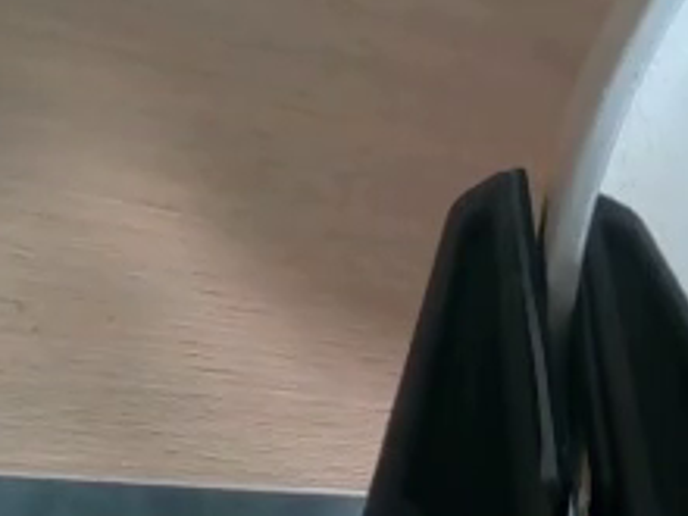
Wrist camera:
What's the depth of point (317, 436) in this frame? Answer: 6.6 in
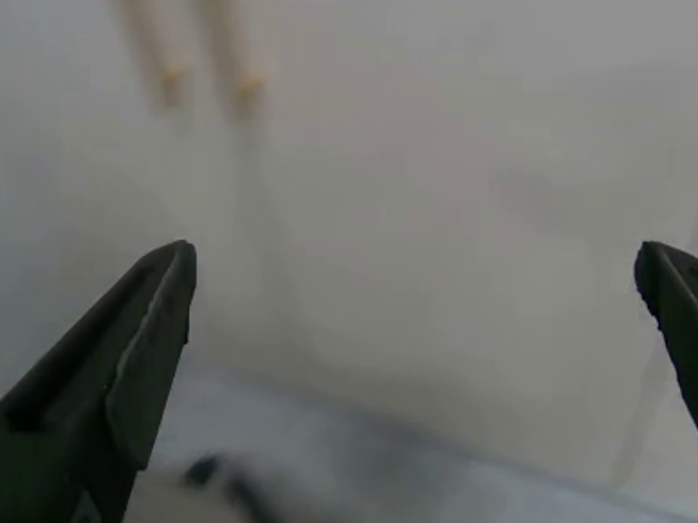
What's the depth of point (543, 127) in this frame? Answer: 15.7 in
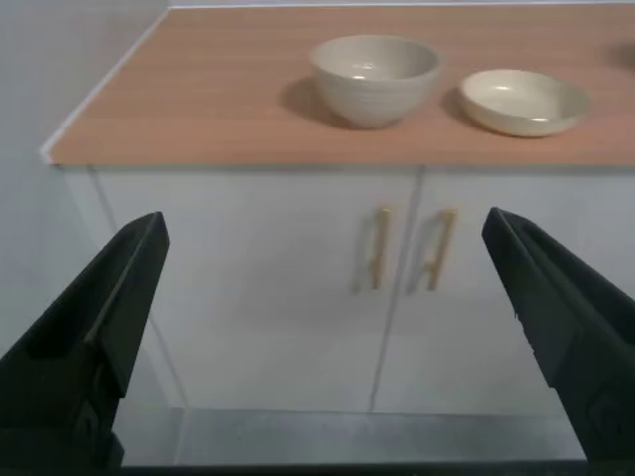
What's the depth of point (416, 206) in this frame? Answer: 21.0 in
